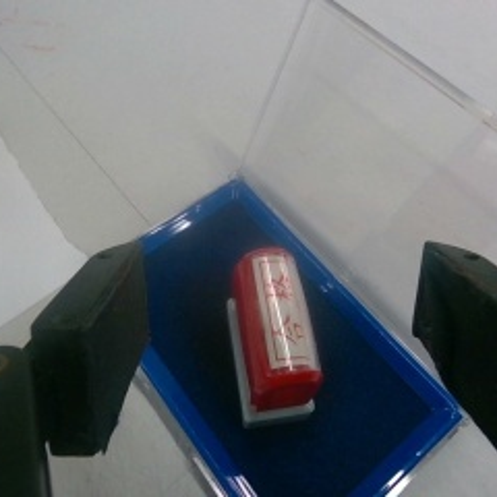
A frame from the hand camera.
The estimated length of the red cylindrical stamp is 0.052 m.
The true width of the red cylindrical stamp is 0.022 m.
